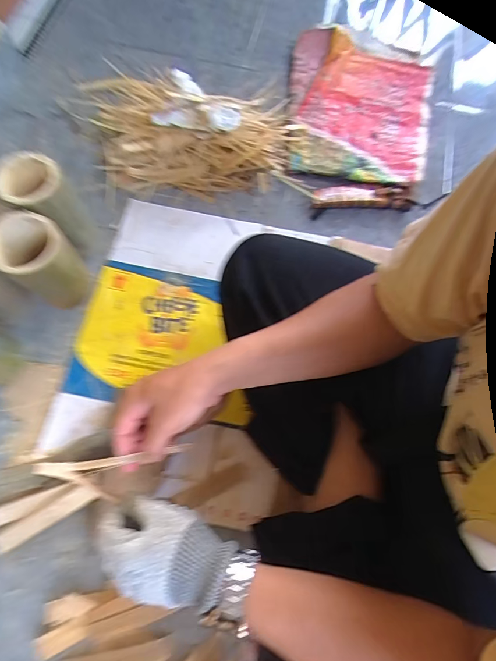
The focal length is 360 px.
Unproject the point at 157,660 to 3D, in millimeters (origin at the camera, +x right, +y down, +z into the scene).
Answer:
(-125, 456, 500)

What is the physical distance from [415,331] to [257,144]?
52.0cm

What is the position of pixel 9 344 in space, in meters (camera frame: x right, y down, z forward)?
(-0.405, 0.024, 0.614)

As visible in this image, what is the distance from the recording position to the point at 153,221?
0.715 m

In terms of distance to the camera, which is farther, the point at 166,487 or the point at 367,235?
the point at 367,235

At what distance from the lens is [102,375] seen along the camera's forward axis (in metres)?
0.625

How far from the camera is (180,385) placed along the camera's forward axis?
1.241 feet

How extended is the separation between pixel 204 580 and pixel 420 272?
0.348 metres

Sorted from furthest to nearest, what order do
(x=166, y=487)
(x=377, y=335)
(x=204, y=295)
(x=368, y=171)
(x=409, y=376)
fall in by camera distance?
(x=368, y=171)
(x=204, y=295)
(x=166, y=487)
(x=409, y=376)
(x=377, y=335)

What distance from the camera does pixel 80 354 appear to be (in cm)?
63.7

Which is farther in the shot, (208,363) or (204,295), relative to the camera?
(204,295)

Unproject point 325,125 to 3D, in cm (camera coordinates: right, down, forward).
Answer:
(17.4, -45.8, 81.2)

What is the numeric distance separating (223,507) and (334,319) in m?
0.354

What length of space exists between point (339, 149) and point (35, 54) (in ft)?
2.481

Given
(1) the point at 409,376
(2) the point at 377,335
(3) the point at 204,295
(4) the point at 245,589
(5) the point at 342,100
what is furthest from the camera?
(5) the point at 342,100

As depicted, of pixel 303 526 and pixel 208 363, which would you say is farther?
pixel 303 526

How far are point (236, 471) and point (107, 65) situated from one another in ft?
2.868

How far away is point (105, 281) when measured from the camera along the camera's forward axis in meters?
0.686

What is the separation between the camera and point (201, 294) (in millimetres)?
683

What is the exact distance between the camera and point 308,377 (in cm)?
43.0

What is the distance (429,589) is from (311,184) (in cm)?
69.4

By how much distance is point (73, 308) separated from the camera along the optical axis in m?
0.671

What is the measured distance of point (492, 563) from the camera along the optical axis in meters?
0.372
